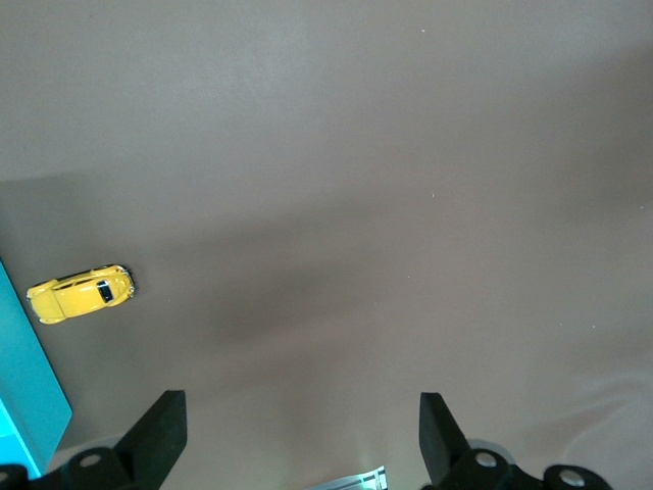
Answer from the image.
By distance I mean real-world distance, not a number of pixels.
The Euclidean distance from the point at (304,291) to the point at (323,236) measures 0.08 m.
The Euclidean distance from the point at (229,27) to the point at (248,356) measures 0.40 m.
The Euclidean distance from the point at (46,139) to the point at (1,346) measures 0.22 m.
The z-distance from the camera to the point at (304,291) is 0.52 m.
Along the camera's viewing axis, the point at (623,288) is 0.63 m out.
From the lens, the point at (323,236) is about 0.51 m away.
